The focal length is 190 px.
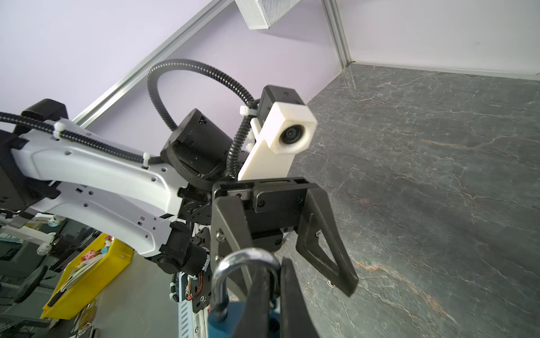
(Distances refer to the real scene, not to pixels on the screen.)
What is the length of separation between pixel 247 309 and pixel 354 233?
33.7 centimetres

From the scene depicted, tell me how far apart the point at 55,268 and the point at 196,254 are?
3.613 ft

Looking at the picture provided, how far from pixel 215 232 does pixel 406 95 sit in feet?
1.80

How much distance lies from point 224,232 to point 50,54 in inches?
25.45

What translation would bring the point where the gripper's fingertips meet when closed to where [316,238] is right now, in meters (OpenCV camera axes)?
(0.045, 0.021, 0.095)

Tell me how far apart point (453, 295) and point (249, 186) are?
11.63 inches

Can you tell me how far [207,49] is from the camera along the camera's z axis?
0.57 meters

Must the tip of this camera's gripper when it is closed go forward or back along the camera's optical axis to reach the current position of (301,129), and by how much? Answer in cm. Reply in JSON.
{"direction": "forward", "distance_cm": 5.4}

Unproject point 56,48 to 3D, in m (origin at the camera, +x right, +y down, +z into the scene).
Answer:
(-0.514, -0.251, 0.449)

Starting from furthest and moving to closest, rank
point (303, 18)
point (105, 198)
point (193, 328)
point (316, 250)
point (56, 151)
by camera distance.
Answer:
1. point (303, 18)
2. point (193, 328)
3. point (105, 198)
4. point (56, 151)
5. point (316, 250)

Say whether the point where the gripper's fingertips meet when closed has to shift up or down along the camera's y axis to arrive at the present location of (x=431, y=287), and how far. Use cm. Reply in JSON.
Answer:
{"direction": "down", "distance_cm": 10.9}

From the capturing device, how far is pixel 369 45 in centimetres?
63.3

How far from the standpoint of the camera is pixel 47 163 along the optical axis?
0.23 m

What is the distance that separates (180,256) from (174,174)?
0.23m

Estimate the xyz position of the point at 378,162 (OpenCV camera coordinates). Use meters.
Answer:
(0.229, 0.001, 0.411)

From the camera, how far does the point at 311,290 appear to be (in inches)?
13.03

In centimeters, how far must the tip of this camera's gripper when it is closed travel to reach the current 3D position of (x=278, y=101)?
10.1

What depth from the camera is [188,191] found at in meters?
0.26

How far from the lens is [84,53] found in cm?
46.9

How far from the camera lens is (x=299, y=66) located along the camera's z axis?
2.307 ft

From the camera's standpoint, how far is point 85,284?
2.066ft

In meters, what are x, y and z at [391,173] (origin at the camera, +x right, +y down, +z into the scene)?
(0.238, 0.020, 0.382)

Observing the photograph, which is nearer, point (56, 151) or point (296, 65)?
point (56, 151)

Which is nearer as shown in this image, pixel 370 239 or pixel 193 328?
pixel 370 239

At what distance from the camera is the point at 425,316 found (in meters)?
0.24

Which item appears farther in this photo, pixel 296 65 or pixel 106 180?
pixel 296 65

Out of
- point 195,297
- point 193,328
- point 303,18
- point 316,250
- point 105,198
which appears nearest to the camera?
point 316,250
